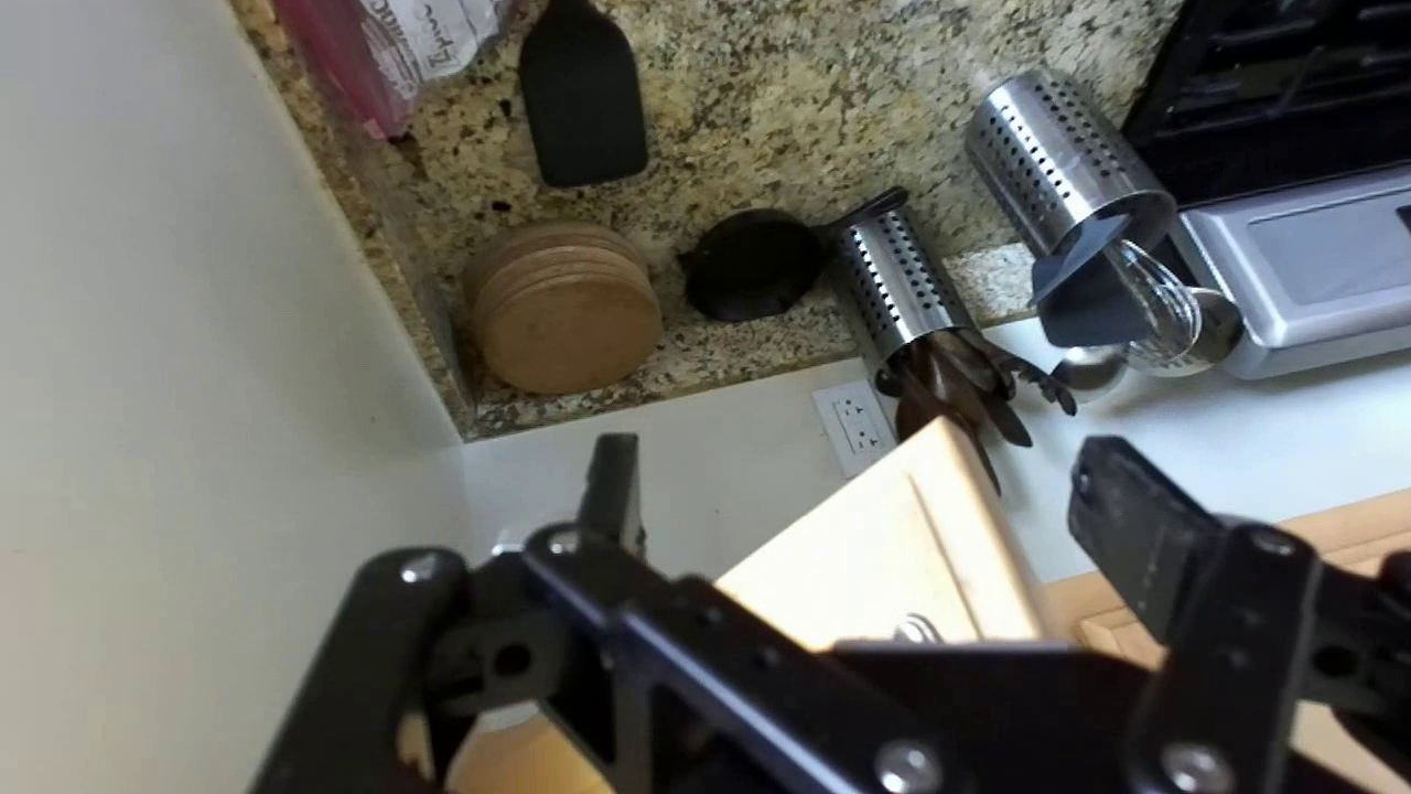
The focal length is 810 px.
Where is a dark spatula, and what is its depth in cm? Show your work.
Pixel: (580, 89)
Edge pixels: (525, 99), (637, 82)
Size in the image = √((637 - 525)² + (99 - 82)²) = 113 px
Physical size ≈ 9.3 cm
Depth = focal length × physical size / size in the image = 810 × 9.3 / 113 = 66.7 cm
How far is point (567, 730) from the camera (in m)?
0.112
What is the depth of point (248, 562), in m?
0.340
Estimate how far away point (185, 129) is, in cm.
37.4
